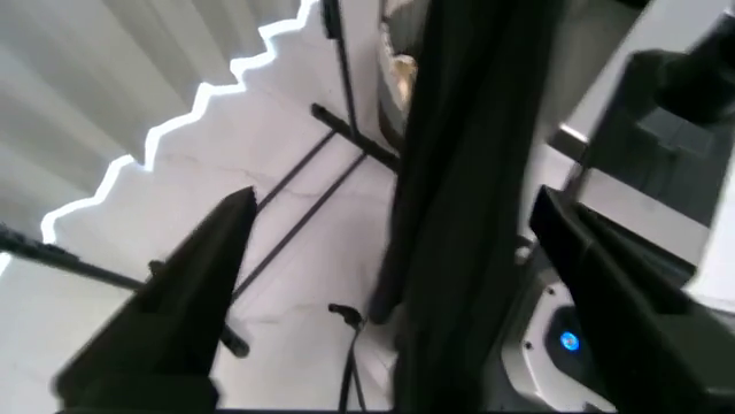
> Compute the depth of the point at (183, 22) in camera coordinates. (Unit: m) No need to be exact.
1.2
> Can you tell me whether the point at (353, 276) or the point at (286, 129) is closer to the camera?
point at (353, 276)
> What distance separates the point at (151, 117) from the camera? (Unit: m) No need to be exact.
1.3
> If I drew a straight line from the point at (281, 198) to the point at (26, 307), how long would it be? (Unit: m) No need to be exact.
0.8
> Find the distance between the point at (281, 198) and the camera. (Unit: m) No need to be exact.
1.2
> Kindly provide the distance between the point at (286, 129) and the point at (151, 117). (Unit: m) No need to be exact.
0.5
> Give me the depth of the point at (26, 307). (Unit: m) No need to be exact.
1.1
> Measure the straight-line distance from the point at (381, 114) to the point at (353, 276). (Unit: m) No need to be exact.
0.5
